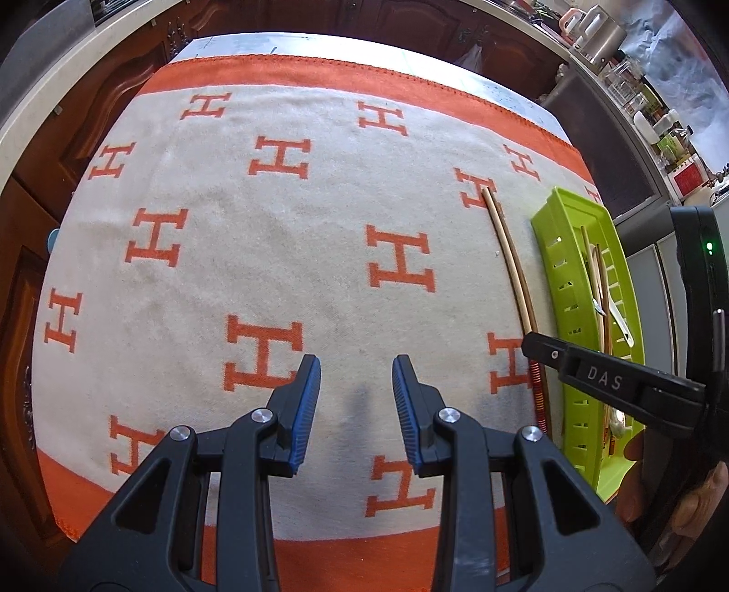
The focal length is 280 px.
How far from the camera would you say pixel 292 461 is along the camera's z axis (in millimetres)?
69

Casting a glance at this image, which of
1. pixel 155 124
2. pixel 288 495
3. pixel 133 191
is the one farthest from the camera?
pixel 155 124

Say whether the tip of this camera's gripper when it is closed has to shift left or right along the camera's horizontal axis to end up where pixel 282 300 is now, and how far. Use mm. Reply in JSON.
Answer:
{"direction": "left", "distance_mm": 44}

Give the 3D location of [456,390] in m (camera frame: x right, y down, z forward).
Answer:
(0.065, 0.068, 0.168)

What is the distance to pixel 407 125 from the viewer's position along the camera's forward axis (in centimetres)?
23.7

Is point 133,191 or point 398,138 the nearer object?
point 133,191

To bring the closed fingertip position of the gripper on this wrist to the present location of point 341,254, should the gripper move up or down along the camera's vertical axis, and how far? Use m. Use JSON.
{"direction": "up", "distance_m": 0.055}

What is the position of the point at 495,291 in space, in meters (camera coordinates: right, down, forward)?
(0.106, 0.004, 0.198)

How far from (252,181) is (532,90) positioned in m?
1.13

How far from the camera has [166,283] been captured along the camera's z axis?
150 millimetres

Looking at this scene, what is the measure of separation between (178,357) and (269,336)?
0.06m

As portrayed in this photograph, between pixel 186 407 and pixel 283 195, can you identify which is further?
pixel 283 195

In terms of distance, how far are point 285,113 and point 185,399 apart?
239 millimetres

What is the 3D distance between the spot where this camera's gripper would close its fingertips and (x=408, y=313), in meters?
0.06

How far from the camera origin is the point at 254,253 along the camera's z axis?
0.17m

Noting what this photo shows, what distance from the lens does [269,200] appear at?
18.2 centimetres

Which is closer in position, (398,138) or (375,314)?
(375,314)

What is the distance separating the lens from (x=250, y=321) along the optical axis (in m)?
0.16

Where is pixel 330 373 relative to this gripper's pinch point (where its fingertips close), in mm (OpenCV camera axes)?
(-15, 16, 26)

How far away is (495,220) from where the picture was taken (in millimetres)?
219

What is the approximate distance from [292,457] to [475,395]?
0.468 feet

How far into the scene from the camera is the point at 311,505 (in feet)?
0.42

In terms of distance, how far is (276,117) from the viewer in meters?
0.21

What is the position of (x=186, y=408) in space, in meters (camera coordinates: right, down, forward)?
(-0.100, 0.072, 0.131)

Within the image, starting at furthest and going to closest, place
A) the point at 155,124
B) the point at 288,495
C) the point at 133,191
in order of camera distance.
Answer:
1. the point at 155,124
2. the point at 133,191
3. the point at 288,495

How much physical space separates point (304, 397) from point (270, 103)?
0.25 metres

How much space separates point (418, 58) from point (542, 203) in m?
0.28
